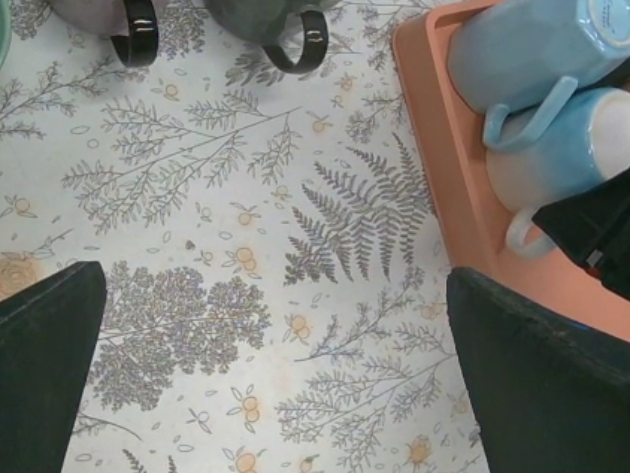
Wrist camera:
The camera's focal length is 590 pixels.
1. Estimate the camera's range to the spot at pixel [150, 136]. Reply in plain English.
14.4 inches or so.
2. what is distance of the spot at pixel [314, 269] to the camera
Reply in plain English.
The depth is 16.1 inches.
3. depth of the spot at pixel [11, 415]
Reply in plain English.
About 3.9 inches from the camera.
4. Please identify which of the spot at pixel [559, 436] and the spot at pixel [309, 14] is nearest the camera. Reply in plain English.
The spot at pixel [559, 436], it seems.
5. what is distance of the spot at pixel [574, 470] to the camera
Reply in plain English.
It's roughly 3.6 inches from the lens.
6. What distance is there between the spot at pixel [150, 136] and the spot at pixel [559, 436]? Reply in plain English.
That's roughly 12.6 inches.
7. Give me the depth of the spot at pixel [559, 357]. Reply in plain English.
Depth: 3.7 inches.
